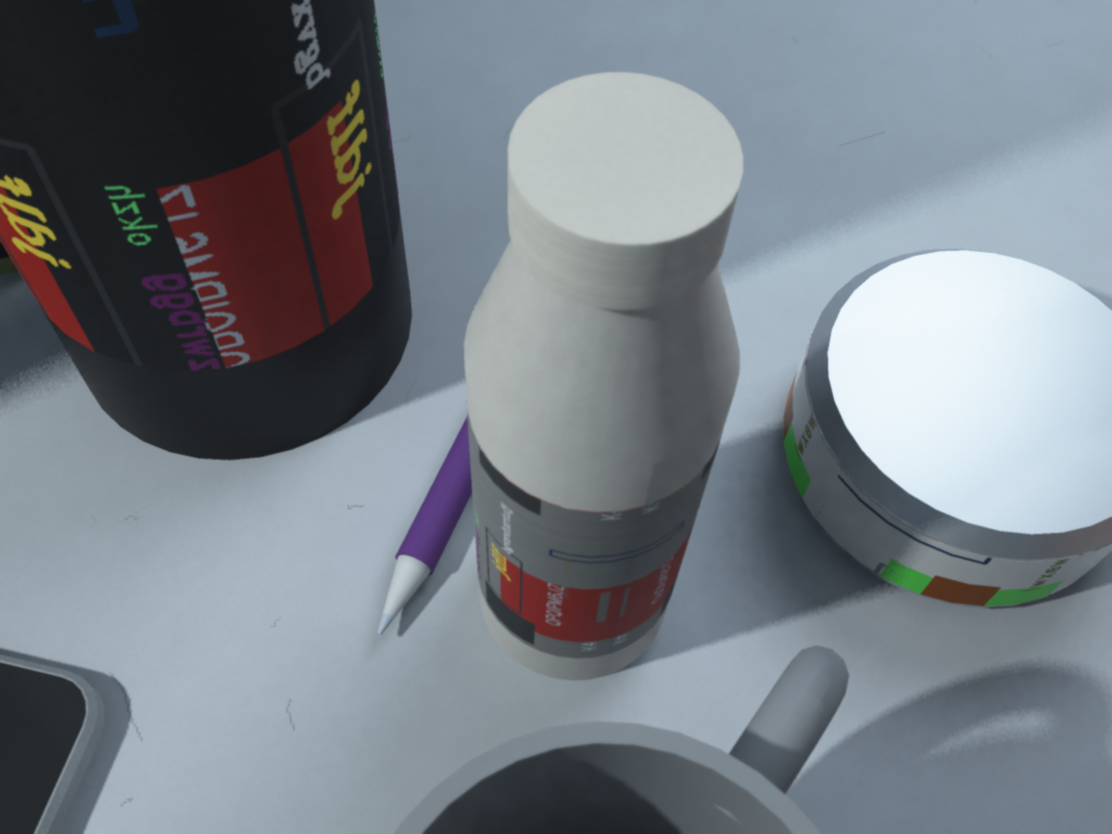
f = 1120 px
From the camera's viewpoint, the closer of the bottle located at column 600, row 368 and the can located at column 958, row 426 is the bottle.
Measured from the camera, the spot at column 1027, row 574 is 24.3 cm away.
The distance between the lens and the spot at column 57, row 773 is 22.9 cm.
